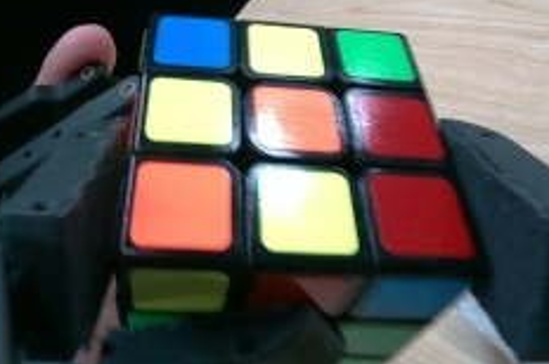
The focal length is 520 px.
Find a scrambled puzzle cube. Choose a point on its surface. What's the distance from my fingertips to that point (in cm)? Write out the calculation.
Where the fingertips would meet: at (277, 152), depth ≈ 11.2 cm
Scrambled puzzle cube: at (296, 209), depth ≈ 7.8 cm
Ahead = object depth - fingertip depth = 7.8 - 11.2 = -3.4 cm
Right of the fingertips ≈ 0.0 cm
Down from the fingertips ≈ 0.7 cm
Distance = sqrt(ahead^2 + right^2 + down^2) = sqrt((-3.4)^2 + 0.0^2 + 0.7^2) = 3.5 cm
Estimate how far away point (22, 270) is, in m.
0.06
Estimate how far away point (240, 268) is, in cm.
7.2
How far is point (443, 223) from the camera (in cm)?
8.1
